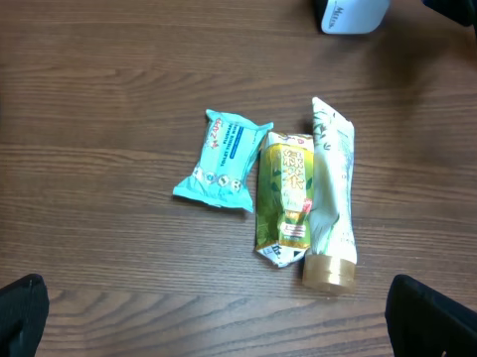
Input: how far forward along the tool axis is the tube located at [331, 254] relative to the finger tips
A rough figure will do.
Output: 0.17 m
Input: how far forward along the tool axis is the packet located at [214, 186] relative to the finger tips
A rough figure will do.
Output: 0.23 m
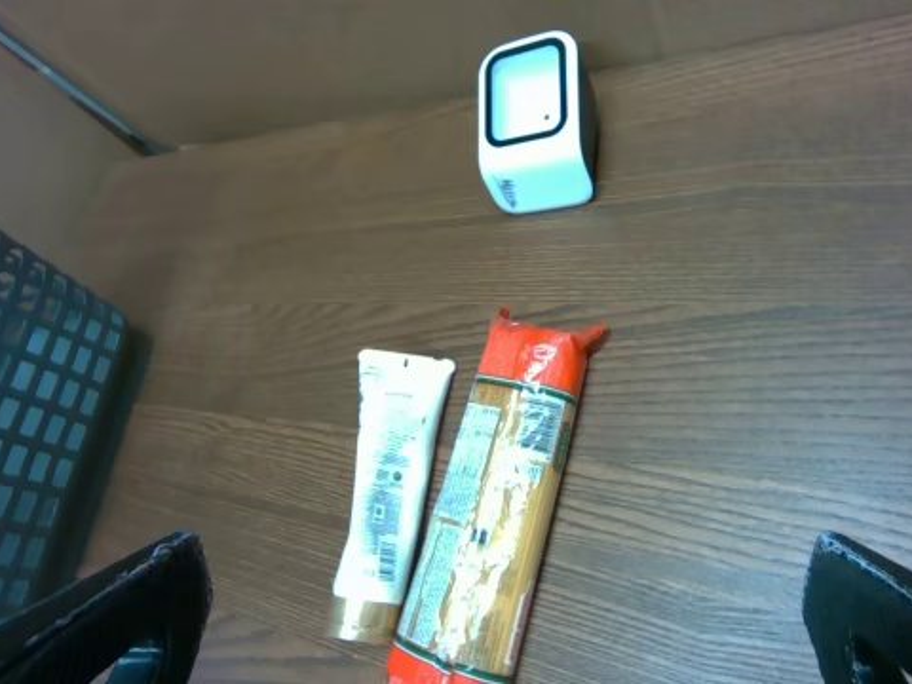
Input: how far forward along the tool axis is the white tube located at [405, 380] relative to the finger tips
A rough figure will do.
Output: 0.34 m
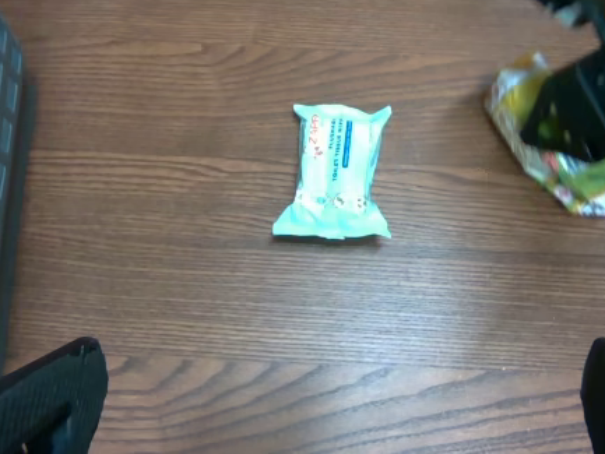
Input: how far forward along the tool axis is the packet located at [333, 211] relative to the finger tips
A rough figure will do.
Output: 0.23 m
